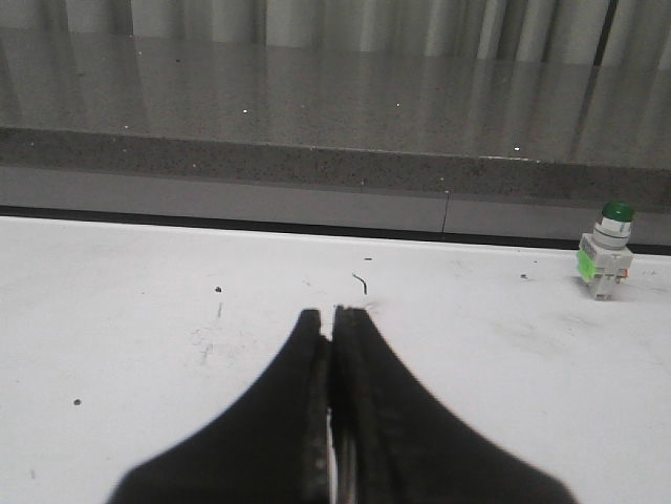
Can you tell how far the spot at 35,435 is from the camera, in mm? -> 295mm
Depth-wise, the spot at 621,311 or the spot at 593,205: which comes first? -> The spot at 621,311
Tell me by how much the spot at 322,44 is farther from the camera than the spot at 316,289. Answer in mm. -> 661mm
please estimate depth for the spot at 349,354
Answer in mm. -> 97mm
